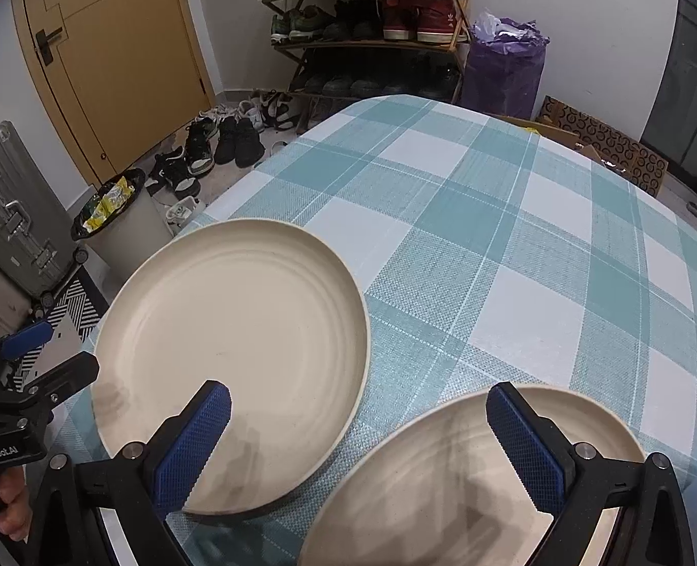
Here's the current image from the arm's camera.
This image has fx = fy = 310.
**Which sits in front relative to the camera, the point at 271,83 or the point at 159,396?**
point at 159,396

**Point to the checked cloth, then give the depth in centimetres. Don't guess: give "can't see it" if it isn't shown.**
522,231, 22.9 cm

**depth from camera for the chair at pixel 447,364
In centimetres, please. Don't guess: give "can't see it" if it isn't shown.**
can't see it

**How far does the camera sit from the point at 412,295 in centimetres?**
20.3

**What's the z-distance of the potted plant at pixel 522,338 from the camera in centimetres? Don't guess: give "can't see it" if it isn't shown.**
can't see it

